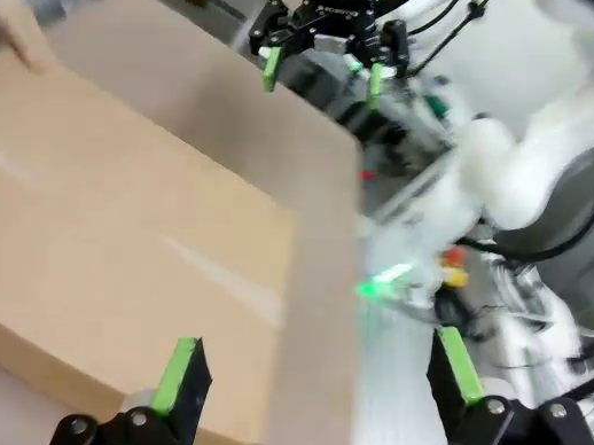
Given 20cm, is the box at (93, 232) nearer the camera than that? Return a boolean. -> false
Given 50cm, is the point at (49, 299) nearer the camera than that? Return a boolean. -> true
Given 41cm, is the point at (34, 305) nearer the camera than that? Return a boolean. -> true
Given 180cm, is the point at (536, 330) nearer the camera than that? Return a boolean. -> true
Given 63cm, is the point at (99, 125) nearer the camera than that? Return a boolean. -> true
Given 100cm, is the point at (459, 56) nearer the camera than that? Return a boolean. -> false
